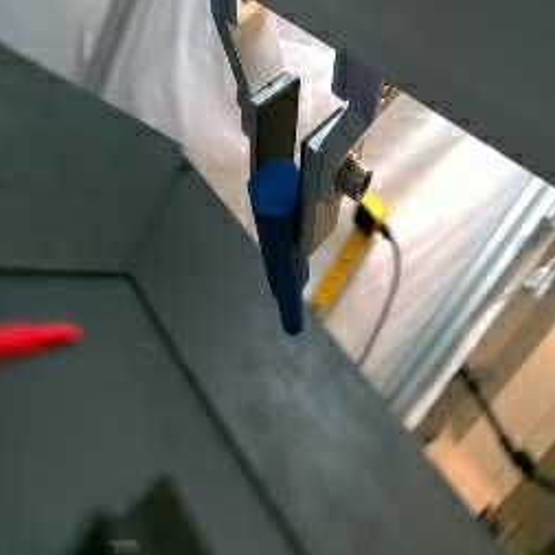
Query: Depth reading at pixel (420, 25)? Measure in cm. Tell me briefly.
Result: The estimated depth of pixel (420, 25) from the camera is 6.2 cm.
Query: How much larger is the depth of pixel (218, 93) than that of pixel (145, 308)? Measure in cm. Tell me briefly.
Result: Pixel (218, 93) is more remote from the camera than pixel (145, 308) by 14.3 cm.
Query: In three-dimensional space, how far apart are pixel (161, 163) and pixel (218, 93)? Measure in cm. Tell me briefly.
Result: A straight line from pixel (161, 163) to pixel (218, 93) would be 16.8 cm long.
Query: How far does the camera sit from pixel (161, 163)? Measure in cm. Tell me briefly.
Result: From the viewpoint of this photo, pixel (161, 163) is 63.5 cm away.
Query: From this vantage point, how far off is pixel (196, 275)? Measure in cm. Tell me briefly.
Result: Pixel (196, 275) has a depth from the camera of 58.3 cm.
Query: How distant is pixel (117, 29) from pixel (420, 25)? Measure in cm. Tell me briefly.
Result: The distance separating pixel (420, 25) and pixel (117, 29) is roughly 102.5 cm.
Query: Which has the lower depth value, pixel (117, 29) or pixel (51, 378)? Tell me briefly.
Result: In the depth comparison of pixel (117, 29) and pixel (51, 378), the closer one is pixel (51, 378).
